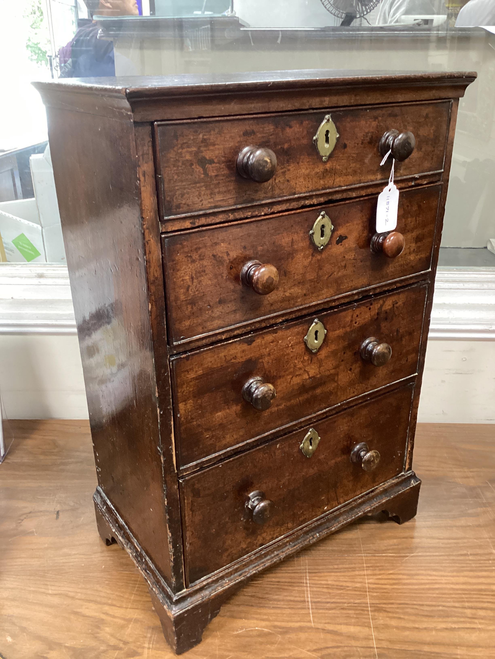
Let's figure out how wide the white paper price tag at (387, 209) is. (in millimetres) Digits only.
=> 20
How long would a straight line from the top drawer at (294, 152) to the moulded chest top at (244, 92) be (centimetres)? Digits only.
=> 7.6
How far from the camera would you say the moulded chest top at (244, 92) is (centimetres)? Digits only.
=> 72.3
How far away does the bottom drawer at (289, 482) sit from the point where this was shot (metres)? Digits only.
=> 0.921
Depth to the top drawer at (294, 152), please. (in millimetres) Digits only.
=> 772
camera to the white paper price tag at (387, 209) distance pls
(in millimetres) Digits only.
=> 848
